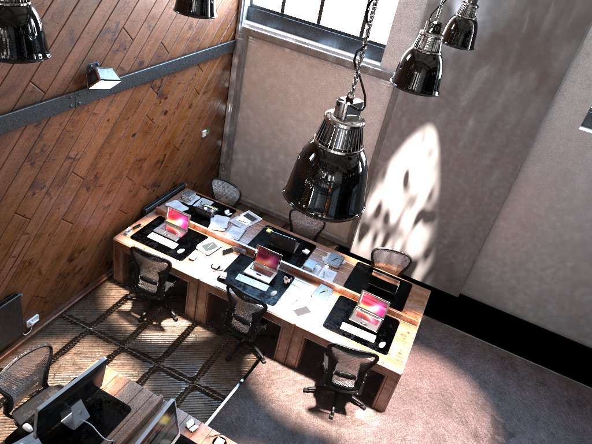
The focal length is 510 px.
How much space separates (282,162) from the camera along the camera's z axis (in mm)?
8859

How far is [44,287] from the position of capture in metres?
6.16

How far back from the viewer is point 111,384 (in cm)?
506

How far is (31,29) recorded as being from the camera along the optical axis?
10.8 feet

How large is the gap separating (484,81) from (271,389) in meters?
4.76

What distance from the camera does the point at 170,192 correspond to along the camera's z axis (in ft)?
26.1

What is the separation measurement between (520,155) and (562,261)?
1.93m

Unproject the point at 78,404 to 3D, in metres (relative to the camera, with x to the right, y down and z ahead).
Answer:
(-1.93, 1.62, 4.56)

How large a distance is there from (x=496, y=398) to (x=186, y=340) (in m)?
4.18

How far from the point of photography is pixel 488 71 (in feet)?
21.6

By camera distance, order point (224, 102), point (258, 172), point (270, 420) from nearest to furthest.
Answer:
point (270, 420), point (224, 102), point (258, 172)

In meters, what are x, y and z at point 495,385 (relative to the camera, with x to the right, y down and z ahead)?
(2.74, 2.24, 7.02)

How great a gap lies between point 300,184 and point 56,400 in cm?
309

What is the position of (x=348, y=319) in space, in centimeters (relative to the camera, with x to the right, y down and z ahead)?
(66, 122, 645)

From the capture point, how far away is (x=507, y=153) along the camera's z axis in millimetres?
6946

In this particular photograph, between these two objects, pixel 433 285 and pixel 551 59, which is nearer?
pixel 551 59

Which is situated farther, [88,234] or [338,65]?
[338,65]

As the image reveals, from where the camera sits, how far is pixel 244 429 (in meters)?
5.74

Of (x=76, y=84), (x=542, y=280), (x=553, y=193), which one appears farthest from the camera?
(x=542, y=280)

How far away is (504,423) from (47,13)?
272 inches

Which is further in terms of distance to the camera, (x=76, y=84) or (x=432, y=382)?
(x=432, y=382)

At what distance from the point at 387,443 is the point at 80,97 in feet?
16.9

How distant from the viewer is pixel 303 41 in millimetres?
7746
